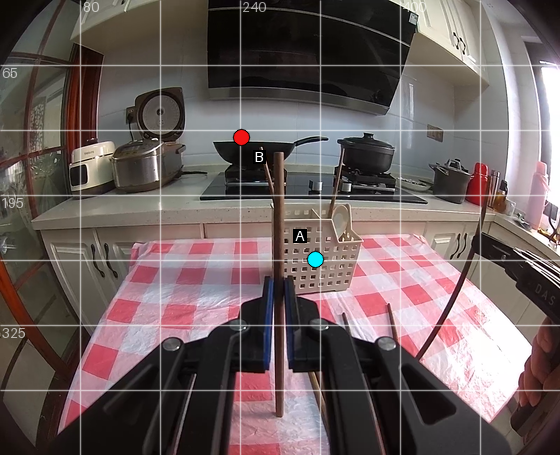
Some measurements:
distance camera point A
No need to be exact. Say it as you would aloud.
thirty-five centimetres
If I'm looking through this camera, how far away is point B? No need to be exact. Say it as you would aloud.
one hundred one centimetres
